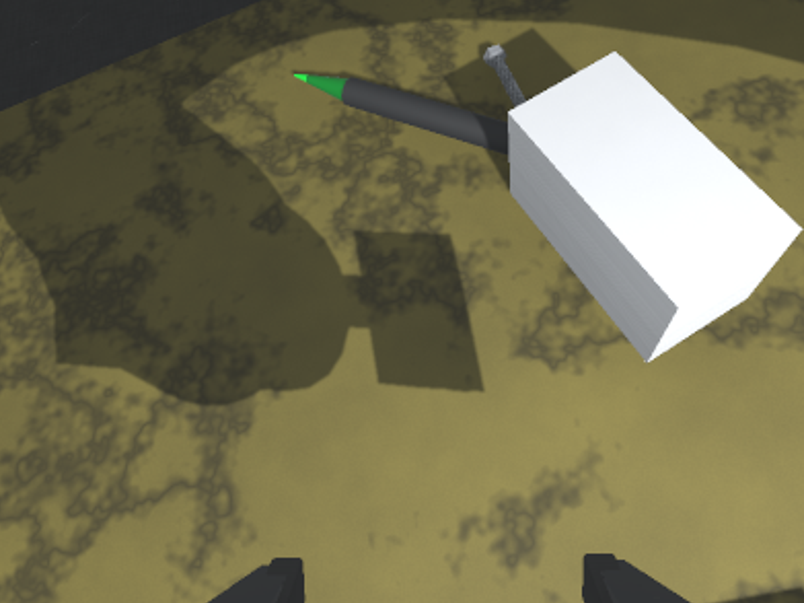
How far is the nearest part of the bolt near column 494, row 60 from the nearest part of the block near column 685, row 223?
2.6 cm

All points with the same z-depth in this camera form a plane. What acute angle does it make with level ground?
25 degrees

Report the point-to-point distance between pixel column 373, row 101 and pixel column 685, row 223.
15.7 cm

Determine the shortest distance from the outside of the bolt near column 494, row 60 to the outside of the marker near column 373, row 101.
0.7 cm

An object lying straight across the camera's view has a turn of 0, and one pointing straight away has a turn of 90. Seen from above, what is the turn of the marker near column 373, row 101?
27 degrees

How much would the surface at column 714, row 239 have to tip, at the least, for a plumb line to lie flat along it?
90 degrees

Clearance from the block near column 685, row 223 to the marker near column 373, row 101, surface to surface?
0.4 cm

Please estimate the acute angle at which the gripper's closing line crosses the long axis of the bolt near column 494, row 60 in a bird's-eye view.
72 degrees

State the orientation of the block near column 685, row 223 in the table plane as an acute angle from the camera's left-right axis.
61 degrees

